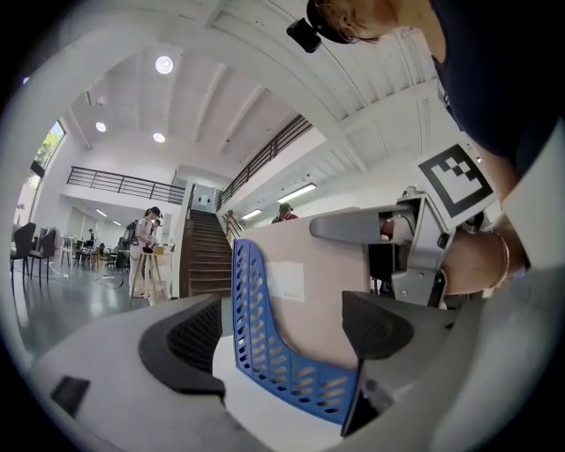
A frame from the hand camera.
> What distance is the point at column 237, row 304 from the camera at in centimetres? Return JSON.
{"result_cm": 25}
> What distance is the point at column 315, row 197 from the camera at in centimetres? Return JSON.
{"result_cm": 341}
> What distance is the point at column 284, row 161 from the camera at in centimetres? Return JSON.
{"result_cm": 242}
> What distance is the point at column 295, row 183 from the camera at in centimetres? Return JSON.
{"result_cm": 336}
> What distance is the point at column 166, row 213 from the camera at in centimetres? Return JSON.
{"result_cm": 456}
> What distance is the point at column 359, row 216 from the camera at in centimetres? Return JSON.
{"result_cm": 12}
